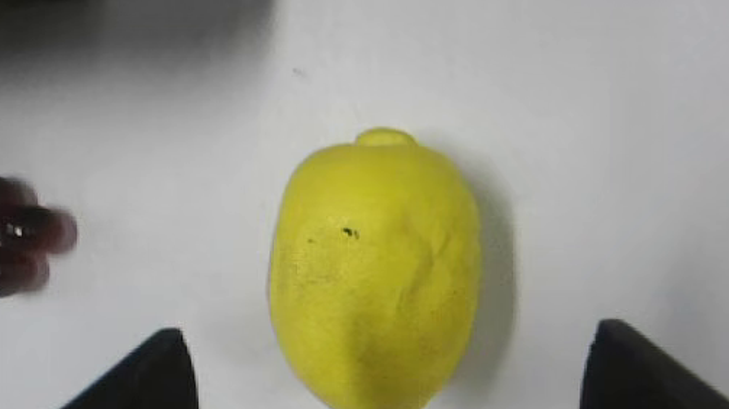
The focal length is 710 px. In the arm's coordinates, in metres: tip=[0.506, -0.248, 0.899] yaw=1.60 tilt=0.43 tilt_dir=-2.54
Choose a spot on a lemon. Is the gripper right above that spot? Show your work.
Lemon: at (376, 279)
Going straight down, the gripper lands at: (441, 322)
Gap right in the image ≈ -0.015 m
Gap up in the image ≈ 0.011 m
Image right, in the arm's axes = (cos(yaw), sin(yaw)) = (cos(1.60), sin(1.60)) = (-0.029, 1.000)
Image up, in the arm's axes = (-sin(yaw), cos(yaw)) = (-1.000, -0.029)
Move = gap right × image right + gap up × image up = -0.015 × (-0.029, 1.000) + 0.011 × (-1.000, -0.029) = (-0.011, -0.015) m
Target = tip + move = (0.506, -0.248) + (-0.011, -0.015) = (0.495, -0.263) m
Distance to move = √((-0.011)² + (-0.015)²) = 0.019 m
Lined up (within 0.02 m)? 0.019 < 0.02, so yes
